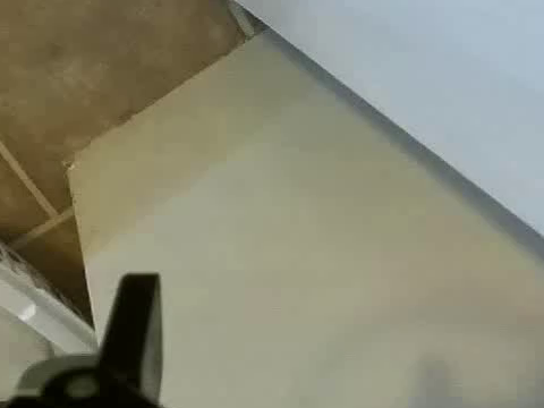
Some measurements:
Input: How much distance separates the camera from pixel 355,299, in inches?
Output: 19.5in
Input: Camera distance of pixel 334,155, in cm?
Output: 63.5cm
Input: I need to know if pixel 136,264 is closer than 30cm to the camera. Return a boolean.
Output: False
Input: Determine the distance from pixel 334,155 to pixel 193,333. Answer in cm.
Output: 17.9cm
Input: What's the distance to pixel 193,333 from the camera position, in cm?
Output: 55.2cm
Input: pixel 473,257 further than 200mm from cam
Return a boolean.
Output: True
